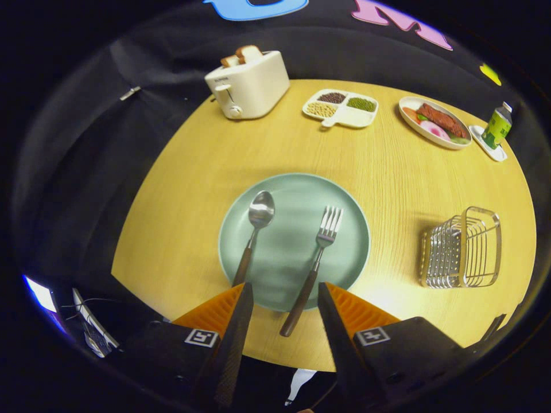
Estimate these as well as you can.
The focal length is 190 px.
The camera's distance to the plate at pixel (294, 270) comes out to 23.2 centimeters.
In terms of distance to the camera, between the spot at (268, 147) and the spot at (159, 127) the larger belongs to the spot at (159, 127).
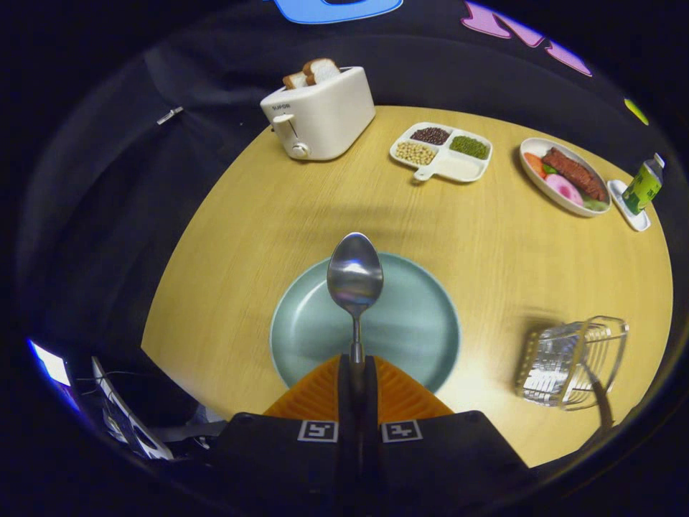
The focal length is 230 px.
The camera's distance to the spot at (518, 253) comes out to 23.0 centimeters.
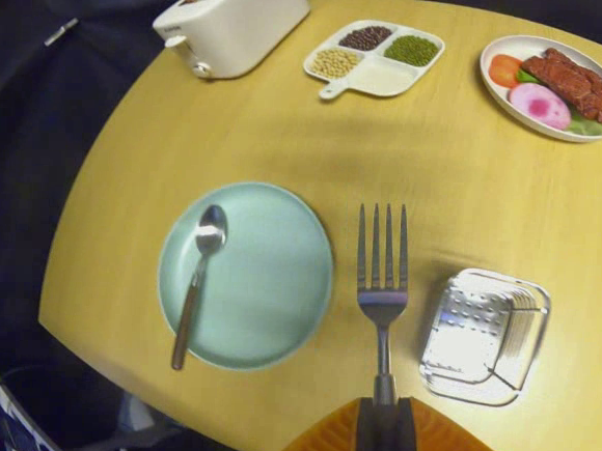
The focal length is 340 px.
The camera's distance to the spot at (456, 62) comes out to 36.5 centimeters.
